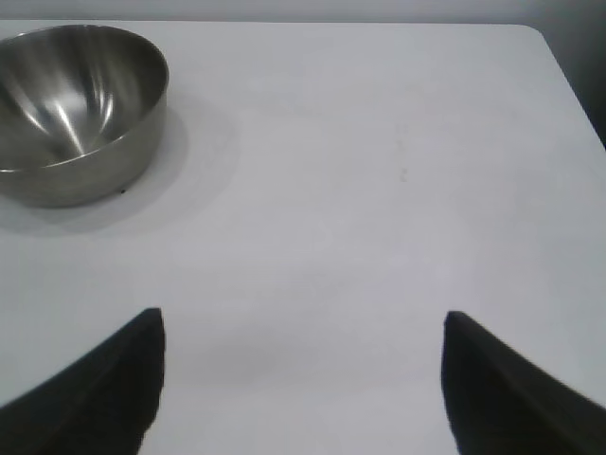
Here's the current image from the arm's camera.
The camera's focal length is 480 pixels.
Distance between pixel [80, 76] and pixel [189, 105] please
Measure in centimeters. Close to 11.3 cm.
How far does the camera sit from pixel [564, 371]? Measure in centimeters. 33.8 cm or so.
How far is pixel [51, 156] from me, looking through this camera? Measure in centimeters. Approximately 48.5 cm.
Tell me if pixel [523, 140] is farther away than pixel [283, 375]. Yes
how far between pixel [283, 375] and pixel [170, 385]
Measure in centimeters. Around 7.7 cm.
